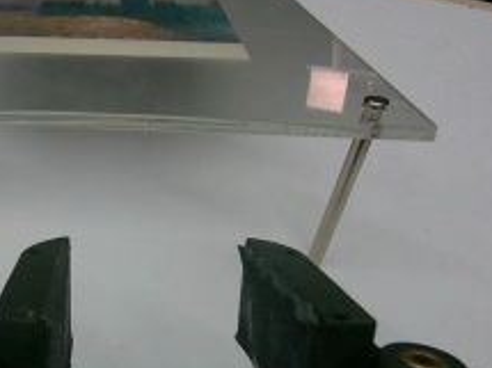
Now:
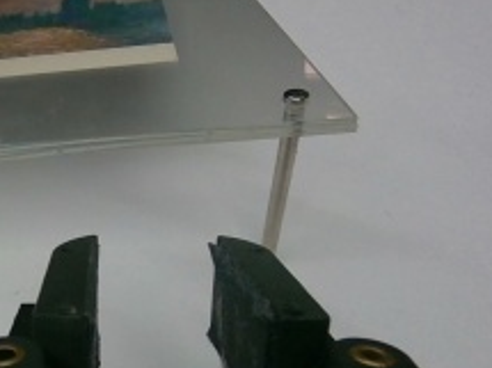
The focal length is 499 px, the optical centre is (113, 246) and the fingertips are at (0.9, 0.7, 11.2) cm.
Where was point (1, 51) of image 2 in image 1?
[70, 31]
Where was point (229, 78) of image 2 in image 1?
[301, 81]
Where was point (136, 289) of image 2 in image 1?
[161, 286]
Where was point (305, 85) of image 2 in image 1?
[384, 94]
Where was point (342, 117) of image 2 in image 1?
[420, 126]
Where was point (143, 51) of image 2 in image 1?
[212, 47]
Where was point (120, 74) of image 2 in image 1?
[190, 64]
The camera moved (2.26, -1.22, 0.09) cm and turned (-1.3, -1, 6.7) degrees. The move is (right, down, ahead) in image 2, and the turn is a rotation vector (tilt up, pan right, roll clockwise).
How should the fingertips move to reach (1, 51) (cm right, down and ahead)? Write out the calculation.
In image 1: (70, 31)
Lens distortion: small
Without the rotation = (70, 31) rotated by (1.3, 1, -6.7) degrees = (53, 24)
Shift in x = 53 - 1 = 52 px
Pixels from centre = 53 - 113 = -60 px
Depth = (focal length · move right - pixels from centre · move ahead) / shift = (499 · 2.26 - (-60) · 0.09) / 52 = (1127.74 - (-5.4)) / 52 = 1133.14 / 52 = 21.8 cm
Right of the camera = (x - centre x) · depth / focal length = (1 - 113) · 21.8 / 499 = -4.9 cm
Down from the camera = (y - centre y) · depth / focal length = (51 - 246) · 21.8 / 499 = -8.5 cm
Offset = (right, down, depth) - fingertips = (-4.9, -8.5, 21.8) - (0.9, 0.7, 11.2) = (-5.8, -9.2, 10.6) cm
Is that point where the fingertips would close? no
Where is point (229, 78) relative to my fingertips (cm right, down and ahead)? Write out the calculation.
In image 1: (301, 81)
Lens distortion: small
Without the rotation = (301, 81) rotated by (1.3, 1, -6.7) degrees = (291, 46)
Shift in x = 291 - 229 = 62 px
Pixels from centre = 291 - 113 = 178 px
Depth = (focal length · move right - pixels from centre · move ahead) / shift = (499 · 2.26 - 178 · 0.09) / 62 = (1127.74 - 16.02) / 62 = 1111.72 / 62 = 17.9 cm
Right of the camera = (x - centre x) · depth / focal length = (229 - 113) · 17.9 / 499 = 4.2 cm
Down from the camera = (y - centre y) · depth / focal length = (78 - 246) · 17.9 / 499 = -6.0 cm
Offset = (right, down, depth) - fingertips = (4.2, -6.0, 17.9) - (0.9, 0.7, 11.2) = (3.3, -6.7, 6.7) cm
Is that point where the fingertips would close? no
